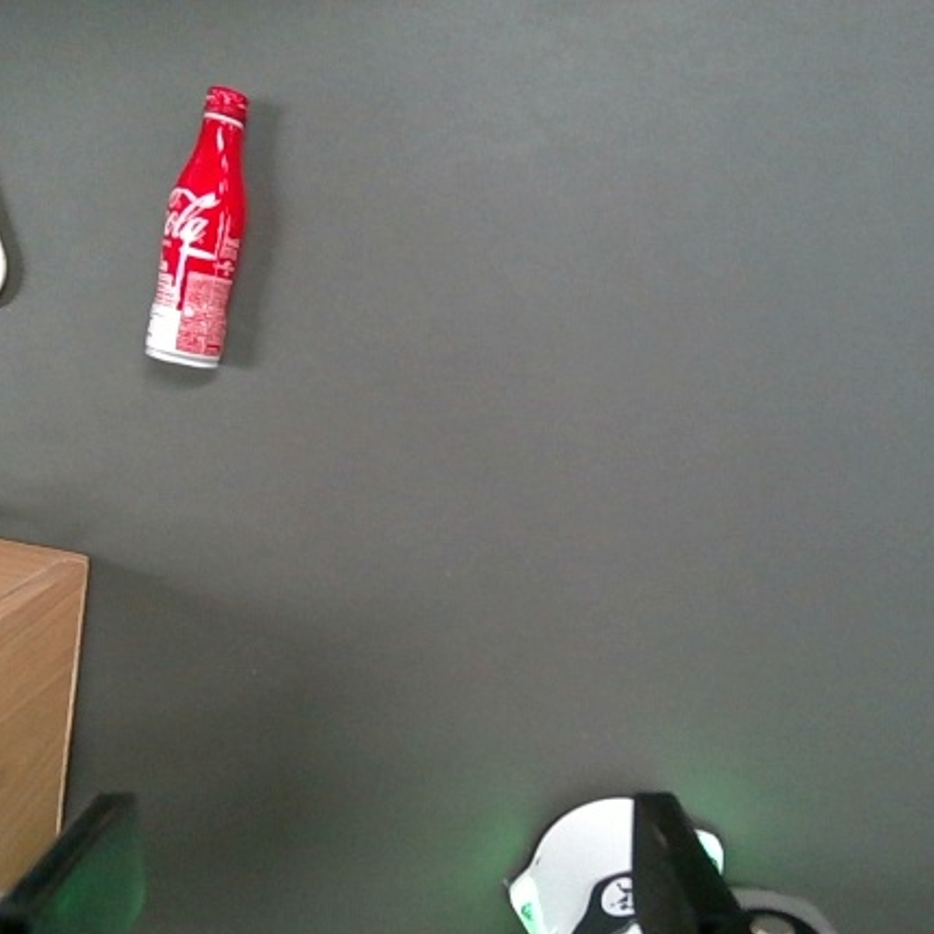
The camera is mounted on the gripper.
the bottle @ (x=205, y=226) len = 18.9 cm
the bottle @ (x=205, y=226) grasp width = 5.2 cm
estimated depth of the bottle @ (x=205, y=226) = 57.0 cm
